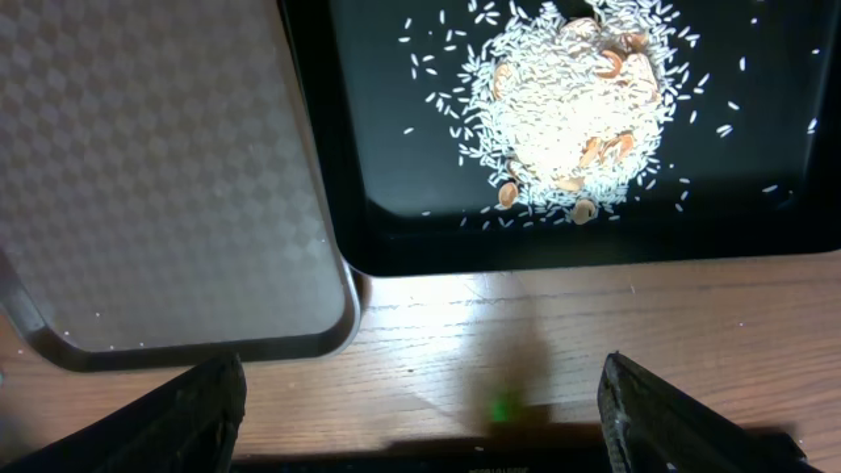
**Are the gripper fingertips closer than 4 inches to the black tray at <396, 176>? Write 1 for yes and 0 for no.**
0

